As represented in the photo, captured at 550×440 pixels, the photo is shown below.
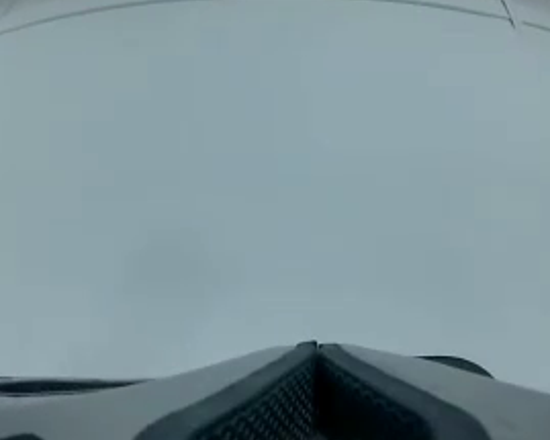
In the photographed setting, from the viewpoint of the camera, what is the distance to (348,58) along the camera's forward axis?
0.814 meters

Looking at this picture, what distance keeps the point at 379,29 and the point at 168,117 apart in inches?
27.92

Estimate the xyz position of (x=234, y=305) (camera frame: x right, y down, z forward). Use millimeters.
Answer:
(-87, 179, 642)

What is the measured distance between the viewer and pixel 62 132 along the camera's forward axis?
0.829m

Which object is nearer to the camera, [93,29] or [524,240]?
[524,240]

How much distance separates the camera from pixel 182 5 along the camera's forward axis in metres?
0.961

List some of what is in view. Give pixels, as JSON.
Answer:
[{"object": "chair", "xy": [465, 367]}]

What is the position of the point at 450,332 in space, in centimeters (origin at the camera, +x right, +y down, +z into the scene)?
(36.6, 24.8, 57.9)

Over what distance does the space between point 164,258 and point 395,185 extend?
55.7cm

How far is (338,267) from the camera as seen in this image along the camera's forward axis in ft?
2.114

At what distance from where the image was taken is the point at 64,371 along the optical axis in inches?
24.71

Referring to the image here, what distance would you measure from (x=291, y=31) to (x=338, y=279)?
2.489 feet

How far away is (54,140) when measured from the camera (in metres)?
0.823

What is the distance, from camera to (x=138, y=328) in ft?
2.118

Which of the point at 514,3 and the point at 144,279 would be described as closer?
the point at 144,279

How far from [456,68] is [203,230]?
86.8 cm

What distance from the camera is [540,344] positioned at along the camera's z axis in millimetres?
537
